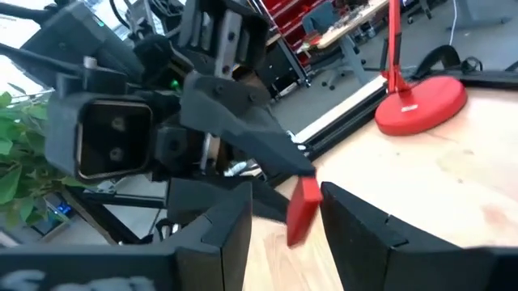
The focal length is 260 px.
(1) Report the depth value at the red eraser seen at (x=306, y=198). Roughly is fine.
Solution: Roughly 95 millimeters.
